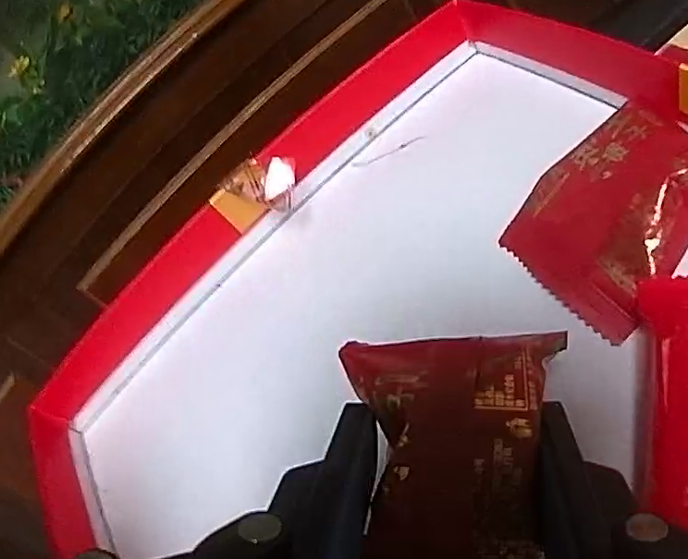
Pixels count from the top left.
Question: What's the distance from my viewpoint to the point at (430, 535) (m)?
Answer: 0.10 metres.

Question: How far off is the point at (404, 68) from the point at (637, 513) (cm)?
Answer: 20 centimetres.

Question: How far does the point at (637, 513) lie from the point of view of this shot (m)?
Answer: 0.08 metres.

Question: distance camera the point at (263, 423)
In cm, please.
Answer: 19 centimetres.

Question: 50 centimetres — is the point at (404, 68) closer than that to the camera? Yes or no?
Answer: Yes.

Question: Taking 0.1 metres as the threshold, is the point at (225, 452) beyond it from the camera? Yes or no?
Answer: Yes.

